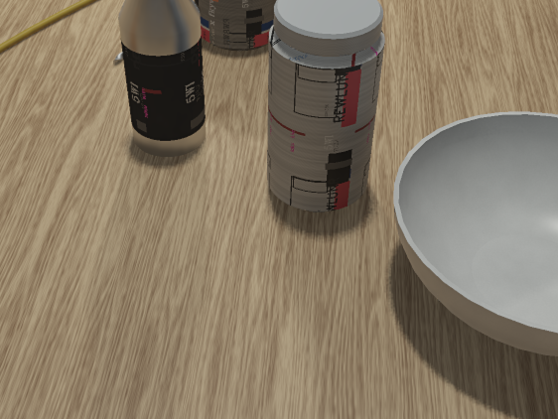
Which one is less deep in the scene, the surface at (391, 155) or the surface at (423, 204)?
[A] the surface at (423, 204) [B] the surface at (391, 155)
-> A
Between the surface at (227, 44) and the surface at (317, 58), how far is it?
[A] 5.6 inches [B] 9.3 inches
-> B
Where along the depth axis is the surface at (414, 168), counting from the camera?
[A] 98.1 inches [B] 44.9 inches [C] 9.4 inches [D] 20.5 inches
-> D
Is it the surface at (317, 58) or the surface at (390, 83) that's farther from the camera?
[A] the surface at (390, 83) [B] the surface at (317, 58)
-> A
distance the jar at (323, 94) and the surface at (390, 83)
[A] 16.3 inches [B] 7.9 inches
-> B
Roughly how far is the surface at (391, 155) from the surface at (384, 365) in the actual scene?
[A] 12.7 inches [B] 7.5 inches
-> B
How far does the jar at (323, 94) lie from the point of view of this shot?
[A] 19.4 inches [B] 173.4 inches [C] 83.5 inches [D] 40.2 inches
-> A
